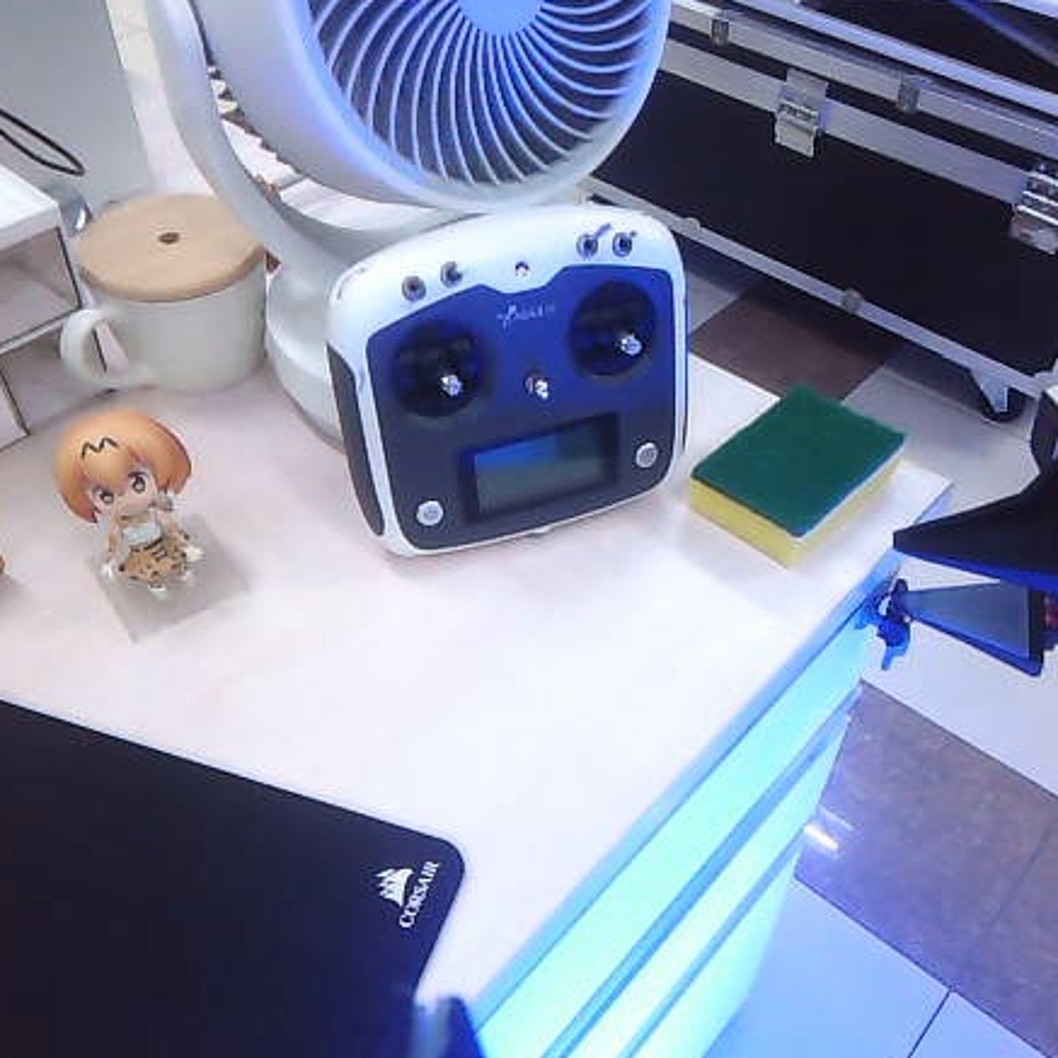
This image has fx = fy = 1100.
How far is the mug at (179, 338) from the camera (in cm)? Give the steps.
Physical span ≈ 11.1 cm
Opposite edges: (64, 361), (261, 322)
Apparent span = sqrt((261 - 64)^2 + (361 - 322)^2) = 201 px
Depth = focal length * physical span / apparent span = 1100 * 11.1 / 201 = 60.7 cm
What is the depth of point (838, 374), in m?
1.943
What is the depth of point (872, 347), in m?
2.001
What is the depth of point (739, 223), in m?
1.986
